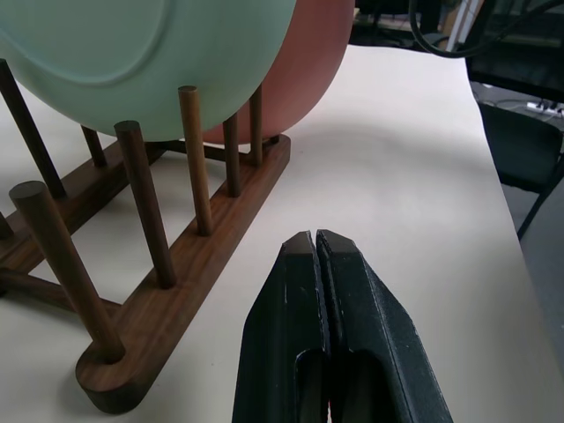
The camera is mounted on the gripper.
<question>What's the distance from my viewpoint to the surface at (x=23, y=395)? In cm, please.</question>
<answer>13.7</answer>
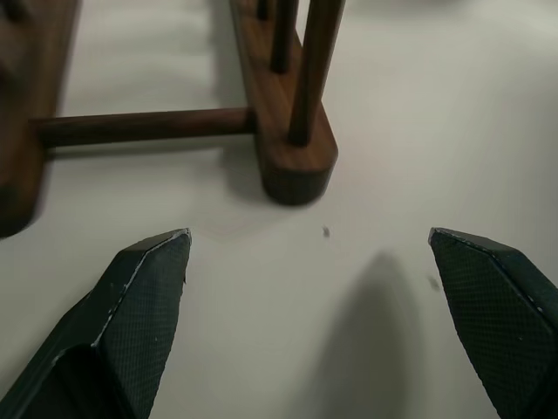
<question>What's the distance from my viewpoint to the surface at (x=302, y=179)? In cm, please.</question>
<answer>10.9</answer>
